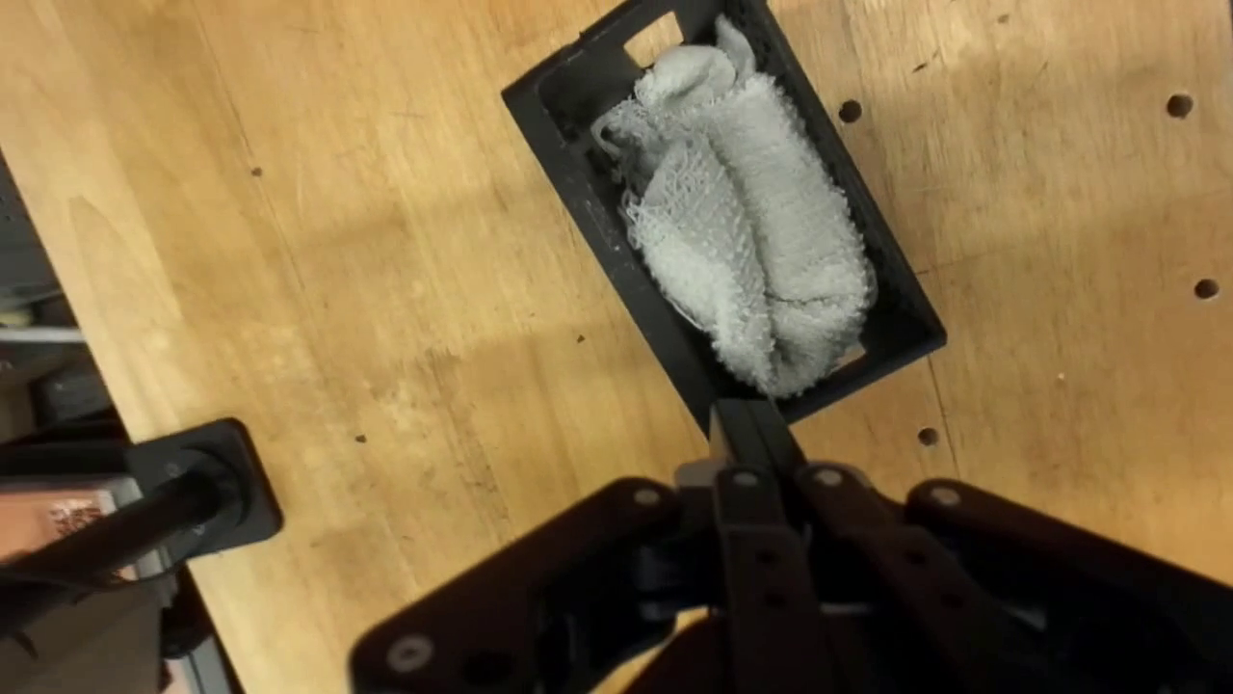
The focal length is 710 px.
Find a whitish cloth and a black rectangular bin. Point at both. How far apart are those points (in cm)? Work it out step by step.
Whitish cloth: pixel (743, 232), depth ~ 22.1 cm
Black rectangular bin: pixel (580, 83), depth ~ 23.1 cm
Difference across the image ~ 7.2 cm
Depth difference = 23.1 - 22.1 = 1.0 cm
Straight-line distance = sqrt(difference across the image**2 + depth difference**2) = sqrt(7.2**2 + 1.0**2) = 7.3 cm
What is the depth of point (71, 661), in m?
0.782
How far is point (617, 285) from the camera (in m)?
0.221
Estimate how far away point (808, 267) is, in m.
0.233
